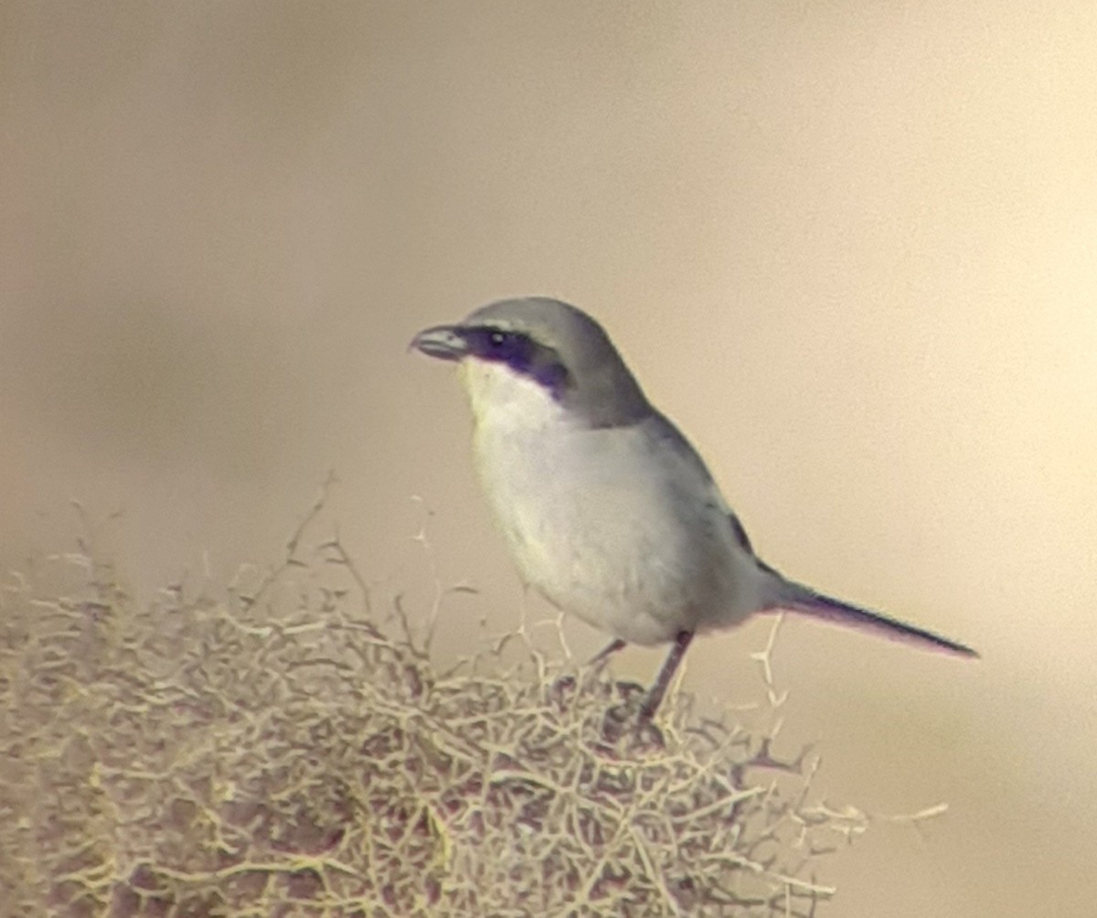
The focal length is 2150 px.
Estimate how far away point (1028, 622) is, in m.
0.770
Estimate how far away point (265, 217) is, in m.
0.811
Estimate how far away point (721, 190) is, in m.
0.791
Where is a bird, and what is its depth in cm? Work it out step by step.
Pixel: (612, 494)
Edge pixels: (432, 327), (976, 656)
Span in pixels = √((976 - 432)² + (656 - 327)²) = 636 px
Actual span ≈ 21.5 cm
Distance from the camera = focal length · actual span / span in pixels = 2150 · 21.5 / 636 = 72.7 cm
